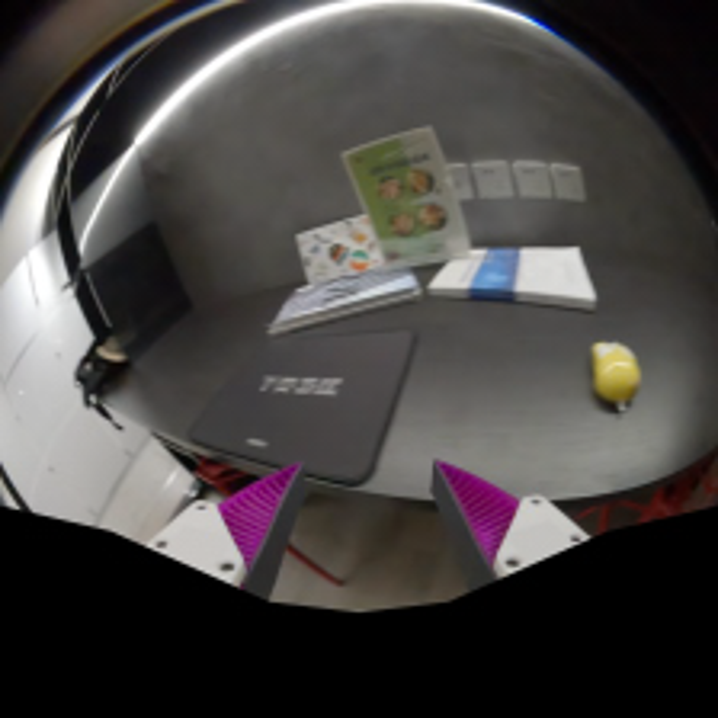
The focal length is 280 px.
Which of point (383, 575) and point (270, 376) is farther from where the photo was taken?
point (383, 575)

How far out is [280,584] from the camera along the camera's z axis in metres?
0.972

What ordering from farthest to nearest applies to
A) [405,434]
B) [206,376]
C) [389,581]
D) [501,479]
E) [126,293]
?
[389,581], [126,293], [206,376], [405,434], [501,479]

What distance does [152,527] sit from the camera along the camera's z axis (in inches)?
50.74

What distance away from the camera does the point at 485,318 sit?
0.390 m

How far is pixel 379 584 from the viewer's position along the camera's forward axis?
2.943ft

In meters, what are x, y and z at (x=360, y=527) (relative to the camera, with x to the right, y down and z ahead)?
(0.005, 0.816, 1.178)

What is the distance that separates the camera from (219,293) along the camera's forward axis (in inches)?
38.28

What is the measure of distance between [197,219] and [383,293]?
0.793 metres

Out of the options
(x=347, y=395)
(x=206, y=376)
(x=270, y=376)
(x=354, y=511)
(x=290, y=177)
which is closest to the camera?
(x=347, y=395)

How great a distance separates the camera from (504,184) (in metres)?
0.488

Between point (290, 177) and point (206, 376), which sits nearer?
point (206, 376)

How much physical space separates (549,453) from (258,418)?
0.335 meters

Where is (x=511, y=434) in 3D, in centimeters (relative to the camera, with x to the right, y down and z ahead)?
(14.0, 7.0, 22.6)

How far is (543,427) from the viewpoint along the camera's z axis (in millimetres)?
217

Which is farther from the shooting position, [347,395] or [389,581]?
[389,581]

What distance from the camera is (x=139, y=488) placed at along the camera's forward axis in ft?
4.403

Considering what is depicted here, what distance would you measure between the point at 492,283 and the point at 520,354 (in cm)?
17.3

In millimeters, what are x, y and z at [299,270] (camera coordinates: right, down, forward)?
(-182, -265, 813)

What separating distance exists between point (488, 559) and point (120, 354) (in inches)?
45.92

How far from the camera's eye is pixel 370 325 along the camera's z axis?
0.470 metres

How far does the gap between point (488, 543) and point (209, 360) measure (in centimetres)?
60.3

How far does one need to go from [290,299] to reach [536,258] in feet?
1.902
